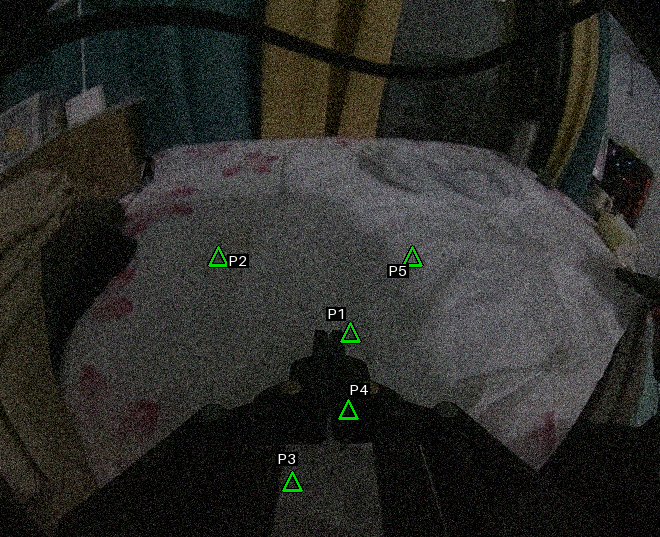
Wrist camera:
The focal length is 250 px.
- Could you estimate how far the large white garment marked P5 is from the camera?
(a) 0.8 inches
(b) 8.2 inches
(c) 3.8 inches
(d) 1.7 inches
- b
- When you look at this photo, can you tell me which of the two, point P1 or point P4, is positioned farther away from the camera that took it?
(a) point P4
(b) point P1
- b
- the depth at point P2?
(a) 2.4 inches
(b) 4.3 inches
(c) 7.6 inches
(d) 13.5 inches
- c
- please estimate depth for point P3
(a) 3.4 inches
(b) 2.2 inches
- a
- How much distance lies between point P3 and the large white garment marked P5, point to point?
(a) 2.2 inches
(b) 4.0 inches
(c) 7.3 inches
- c
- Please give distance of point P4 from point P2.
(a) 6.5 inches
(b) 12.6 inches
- a
